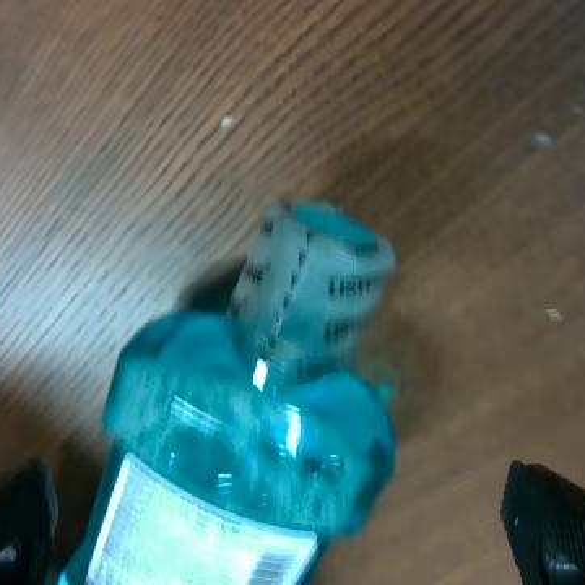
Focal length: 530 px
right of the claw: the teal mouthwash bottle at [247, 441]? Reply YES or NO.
NO.
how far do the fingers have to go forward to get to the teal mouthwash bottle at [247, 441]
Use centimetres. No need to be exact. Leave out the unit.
3
